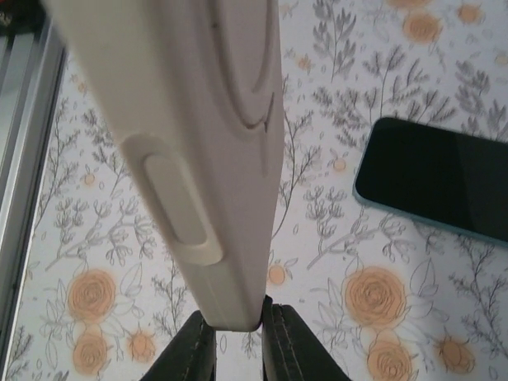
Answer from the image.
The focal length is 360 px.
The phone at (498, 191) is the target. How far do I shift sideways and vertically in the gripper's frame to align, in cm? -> 16.5 right, then 2.2 down
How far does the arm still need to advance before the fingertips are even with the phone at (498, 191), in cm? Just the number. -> 14.4
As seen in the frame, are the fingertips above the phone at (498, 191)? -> no
